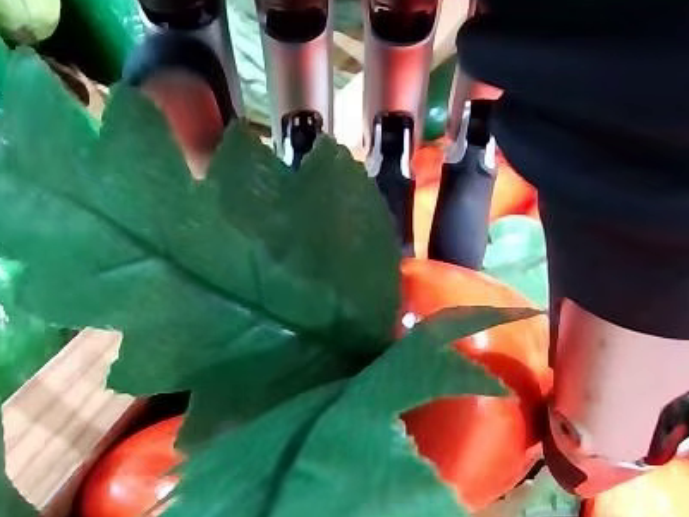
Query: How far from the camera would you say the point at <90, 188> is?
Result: 9.0 centimetres.
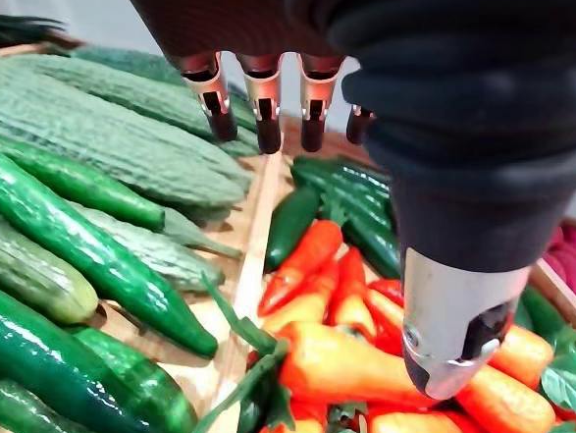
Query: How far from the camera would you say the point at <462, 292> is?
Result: 6.4 centimetres.
